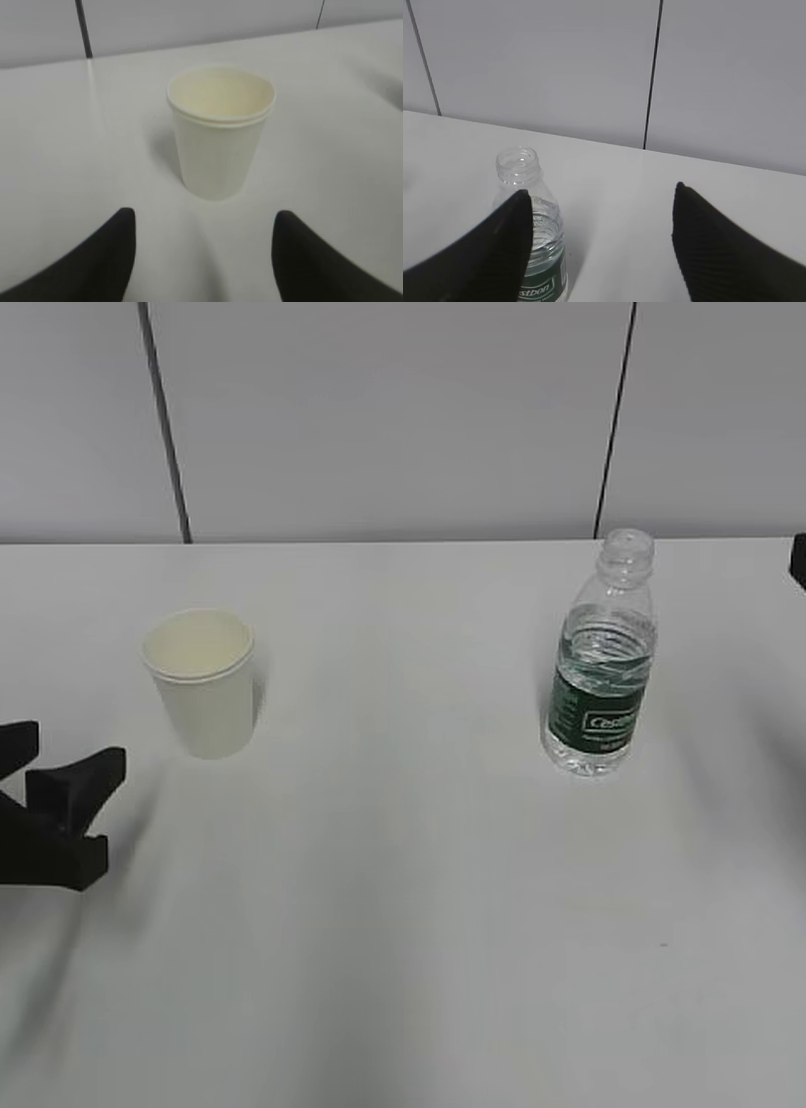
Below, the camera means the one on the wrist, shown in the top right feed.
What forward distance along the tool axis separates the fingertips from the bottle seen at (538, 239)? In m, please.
Around 0.095 metres
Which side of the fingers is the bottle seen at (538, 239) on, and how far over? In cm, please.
5.0 centimetres left
